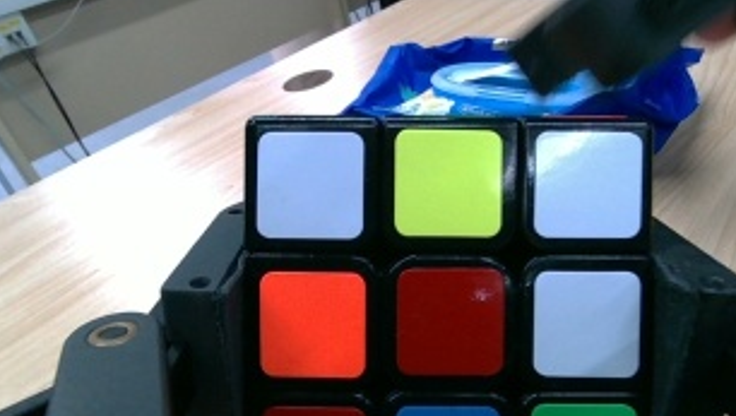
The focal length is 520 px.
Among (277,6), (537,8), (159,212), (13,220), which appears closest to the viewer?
(159,212)

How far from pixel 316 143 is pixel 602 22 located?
74 mm

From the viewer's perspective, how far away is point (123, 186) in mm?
397

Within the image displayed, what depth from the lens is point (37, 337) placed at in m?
0.270

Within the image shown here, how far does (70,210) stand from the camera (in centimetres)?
38.3

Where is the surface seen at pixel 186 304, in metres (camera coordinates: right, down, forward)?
(-0.025, 0.013, 0.073)

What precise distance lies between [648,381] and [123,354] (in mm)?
75

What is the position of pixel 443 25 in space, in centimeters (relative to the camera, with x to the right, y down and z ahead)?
(7.9, -18.9, 54.6)

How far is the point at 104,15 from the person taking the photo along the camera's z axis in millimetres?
1403

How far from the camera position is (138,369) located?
0.064 meters

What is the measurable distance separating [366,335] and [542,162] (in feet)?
0.125

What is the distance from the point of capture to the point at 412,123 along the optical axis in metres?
0.082

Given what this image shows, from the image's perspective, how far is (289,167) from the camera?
8.2cm

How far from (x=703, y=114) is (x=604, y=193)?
282 millimetres

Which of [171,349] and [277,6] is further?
[277,6]

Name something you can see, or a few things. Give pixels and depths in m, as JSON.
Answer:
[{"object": "cube", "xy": [448, 318], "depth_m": 0.079}, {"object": "packet", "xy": [491, 82], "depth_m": 0.306}]

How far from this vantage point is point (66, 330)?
270 mm

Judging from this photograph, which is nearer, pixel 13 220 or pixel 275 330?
pixel 275 330
